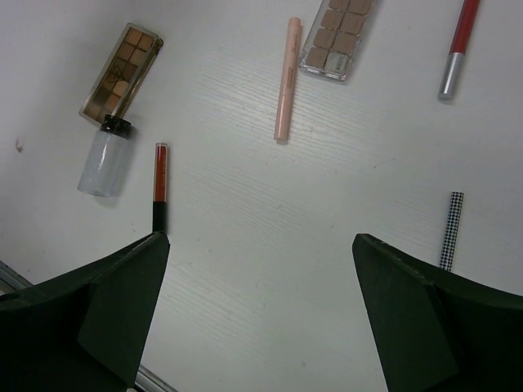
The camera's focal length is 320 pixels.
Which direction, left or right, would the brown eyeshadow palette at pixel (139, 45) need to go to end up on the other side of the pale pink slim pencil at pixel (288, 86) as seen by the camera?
right
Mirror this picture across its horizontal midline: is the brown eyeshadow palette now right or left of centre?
left
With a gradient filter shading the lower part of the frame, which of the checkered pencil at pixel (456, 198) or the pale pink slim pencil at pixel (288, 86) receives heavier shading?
the checkered pencil
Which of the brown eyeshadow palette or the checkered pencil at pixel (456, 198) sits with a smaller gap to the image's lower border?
the checkered pencil
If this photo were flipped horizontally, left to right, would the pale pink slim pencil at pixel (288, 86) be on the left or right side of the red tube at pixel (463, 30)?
right
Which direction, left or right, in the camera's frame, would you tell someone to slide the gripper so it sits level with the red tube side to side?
right
